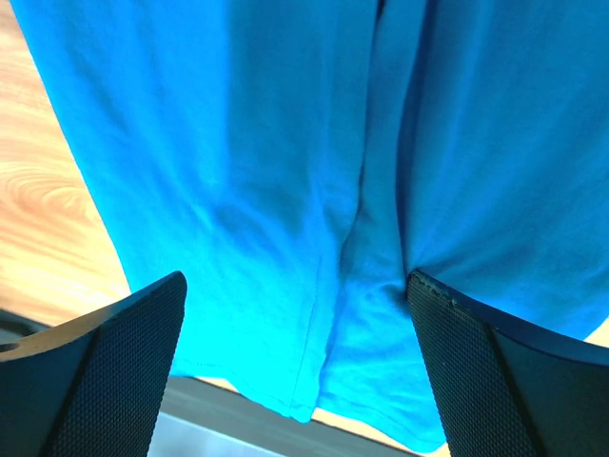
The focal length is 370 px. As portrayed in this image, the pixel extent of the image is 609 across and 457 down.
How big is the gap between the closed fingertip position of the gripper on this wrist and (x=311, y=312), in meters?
0.030

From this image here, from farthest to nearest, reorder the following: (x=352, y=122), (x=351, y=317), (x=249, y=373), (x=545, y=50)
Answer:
(x=249, y=373) → (x=351, y=317) → (x=352, y=122) → (x=545, y=50)

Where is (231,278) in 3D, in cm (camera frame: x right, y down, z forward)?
(-3.2, 2.4, 17.2)

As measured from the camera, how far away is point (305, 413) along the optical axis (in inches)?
10.19

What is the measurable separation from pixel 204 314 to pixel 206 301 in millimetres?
14

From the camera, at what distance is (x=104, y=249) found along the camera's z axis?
0.662 feet

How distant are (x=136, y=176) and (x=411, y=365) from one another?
0.150 m

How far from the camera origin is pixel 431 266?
0.133 meters

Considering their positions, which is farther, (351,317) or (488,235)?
(351,317)

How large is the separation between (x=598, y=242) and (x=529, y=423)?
0.226 feet

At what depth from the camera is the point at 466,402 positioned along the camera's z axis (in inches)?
3.85

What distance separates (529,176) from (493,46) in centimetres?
3.9

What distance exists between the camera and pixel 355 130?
105 millimetres

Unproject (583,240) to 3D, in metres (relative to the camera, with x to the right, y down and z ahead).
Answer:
(0.087, 0.004, 0.111)

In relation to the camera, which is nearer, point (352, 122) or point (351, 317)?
point (352, 122)

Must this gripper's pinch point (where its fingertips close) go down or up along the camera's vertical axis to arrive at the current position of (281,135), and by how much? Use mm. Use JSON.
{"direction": "up", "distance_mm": 49}

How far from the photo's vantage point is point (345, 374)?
7.85 inches

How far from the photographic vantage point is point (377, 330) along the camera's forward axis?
16.5 centimetres

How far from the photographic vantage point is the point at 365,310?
0.515ft

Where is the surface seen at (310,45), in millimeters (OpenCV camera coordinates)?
(3, -47, 94)

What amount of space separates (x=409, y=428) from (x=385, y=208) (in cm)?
17.4

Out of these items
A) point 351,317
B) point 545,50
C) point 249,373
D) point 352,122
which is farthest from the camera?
point 249,373

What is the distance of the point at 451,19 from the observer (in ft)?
0.270

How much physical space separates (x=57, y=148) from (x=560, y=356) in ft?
0.595

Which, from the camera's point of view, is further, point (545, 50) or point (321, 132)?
point (321, 132)

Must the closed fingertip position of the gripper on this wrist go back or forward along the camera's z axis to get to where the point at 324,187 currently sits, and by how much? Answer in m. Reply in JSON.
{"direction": "back", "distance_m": 0.029}

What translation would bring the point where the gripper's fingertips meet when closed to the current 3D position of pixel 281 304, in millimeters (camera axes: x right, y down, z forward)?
(-8, 16, 26)
